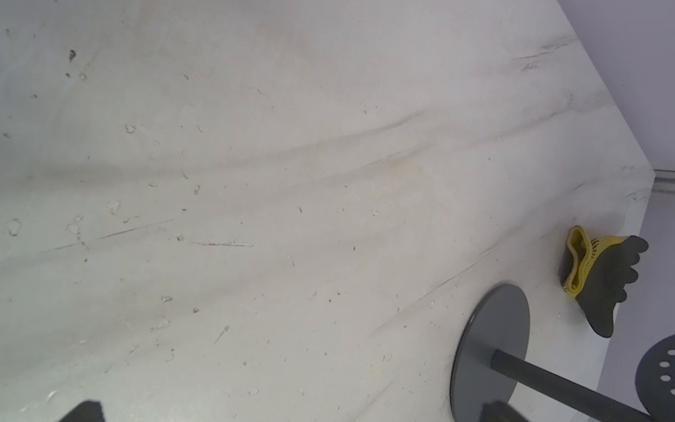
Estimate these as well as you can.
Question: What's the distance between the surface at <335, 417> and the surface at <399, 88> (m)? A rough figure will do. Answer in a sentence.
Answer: It's about 0.21 m.

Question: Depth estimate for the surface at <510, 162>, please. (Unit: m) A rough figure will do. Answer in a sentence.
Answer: I'd estimate 0.36 m.

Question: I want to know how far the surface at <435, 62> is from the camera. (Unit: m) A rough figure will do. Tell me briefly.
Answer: Close to 0.27 m.

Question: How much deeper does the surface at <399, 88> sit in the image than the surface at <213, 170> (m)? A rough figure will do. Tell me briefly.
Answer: Close to 0.07 m.

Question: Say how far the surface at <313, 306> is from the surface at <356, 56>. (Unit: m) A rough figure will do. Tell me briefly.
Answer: About 0.14 m.

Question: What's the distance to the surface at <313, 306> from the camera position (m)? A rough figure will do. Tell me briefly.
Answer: Maybe 0.23 m.

